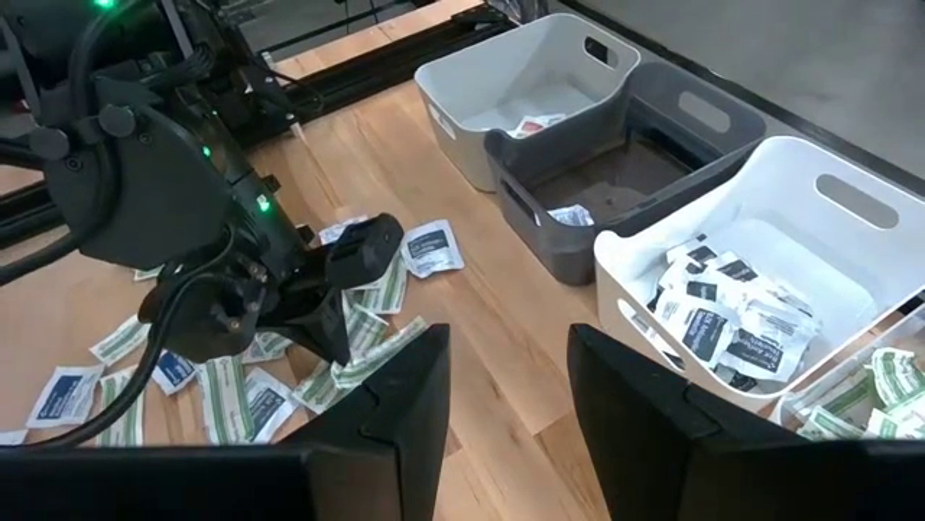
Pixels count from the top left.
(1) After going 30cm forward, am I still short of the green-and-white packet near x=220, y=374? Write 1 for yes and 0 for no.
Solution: 0
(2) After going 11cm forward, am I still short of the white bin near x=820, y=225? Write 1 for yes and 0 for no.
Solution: 1
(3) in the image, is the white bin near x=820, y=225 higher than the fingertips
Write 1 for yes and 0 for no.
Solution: 1.
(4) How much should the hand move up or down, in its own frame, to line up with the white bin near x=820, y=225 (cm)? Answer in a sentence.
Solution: The TCP, moving up or down in the tool frame to center on the white bin near x=820, y=225, needs to go 4.5cm down.
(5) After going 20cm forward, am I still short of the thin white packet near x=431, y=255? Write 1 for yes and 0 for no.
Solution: 1
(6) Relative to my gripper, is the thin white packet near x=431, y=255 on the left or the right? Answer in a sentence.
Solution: Relative to the gripper, the thin white packet near x=431, y=255 is on the left.
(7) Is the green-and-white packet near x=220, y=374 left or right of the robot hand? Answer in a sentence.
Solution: To bring the tool in line with the green-and-white packet near x=220, y=374, nudge it left.
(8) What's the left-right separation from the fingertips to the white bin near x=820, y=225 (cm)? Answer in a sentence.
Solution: The off-center distance of the white bin near x=820, y=225 from the gripper centerline is 25.7cm to the right.
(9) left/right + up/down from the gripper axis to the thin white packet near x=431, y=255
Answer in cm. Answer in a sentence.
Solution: To center the thin white packet near x=431, y=255 on the tool axis, the gripper moves 4.7cm to the left and 8.8cm down.
